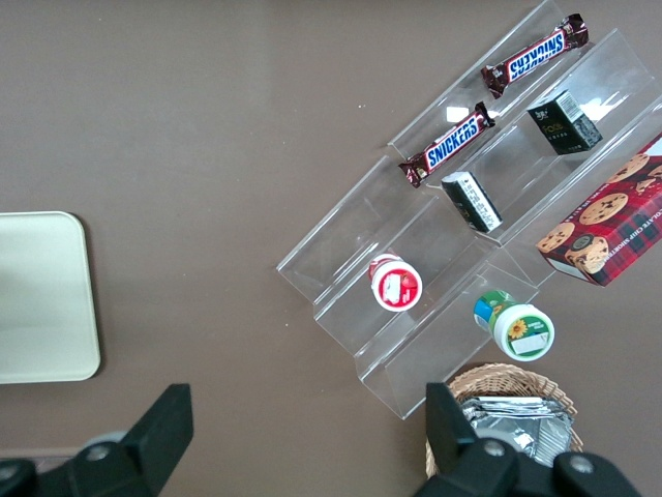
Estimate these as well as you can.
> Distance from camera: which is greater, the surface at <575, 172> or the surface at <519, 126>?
I'd go with the surface at <519, 126>.
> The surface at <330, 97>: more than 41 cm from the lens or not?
Yes
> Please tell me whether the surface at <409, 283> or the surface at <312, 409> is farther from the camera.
It's the surface at <312, 409>.
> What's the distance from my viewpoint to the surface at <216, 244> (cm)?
Somewhere near 59 cm.
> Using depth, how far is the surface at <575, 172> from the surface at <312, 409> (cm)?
Best guess: 48 cm.
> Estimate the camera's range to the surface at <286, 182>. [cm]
Looks like 58 cm.
